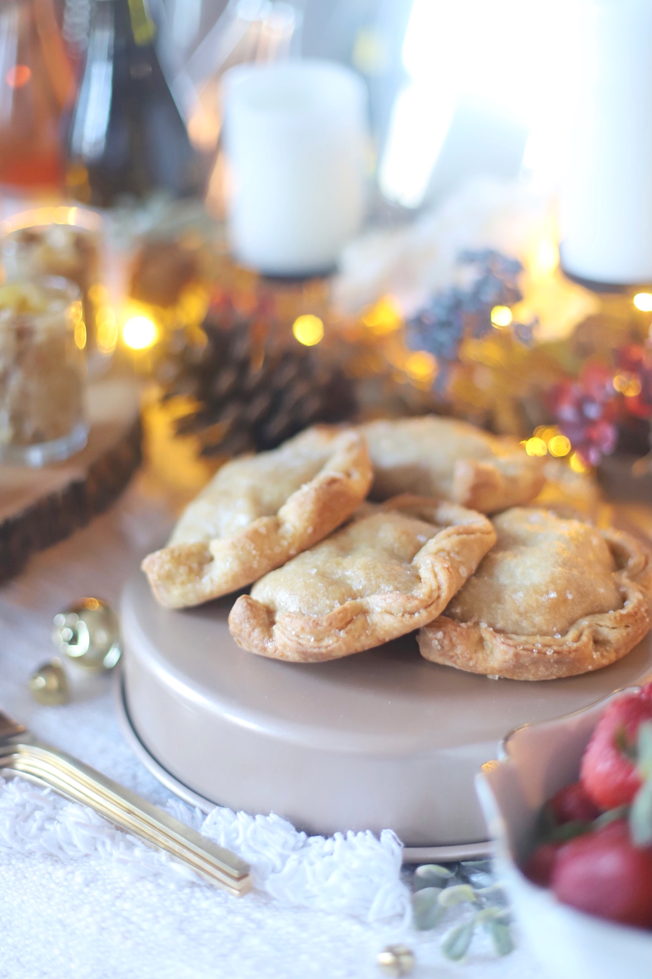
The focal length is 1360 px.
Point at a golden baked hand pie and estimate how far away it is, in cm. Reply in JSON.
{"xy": [364, 583], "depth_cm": 49.8}
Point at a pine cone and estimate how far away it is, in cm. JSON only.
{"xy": [249, 387], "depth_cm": 67.6}
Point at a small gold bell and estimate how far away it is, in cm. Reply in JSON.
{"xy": [88, 634], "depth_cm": 56.9}
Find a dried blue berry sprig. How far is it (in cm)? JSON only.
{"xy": [468, 310], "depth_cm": 62.8}
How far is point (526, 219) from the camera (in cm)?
66.6
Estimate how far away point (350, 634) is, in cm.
48.3
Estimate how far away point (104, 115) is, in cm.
82.8
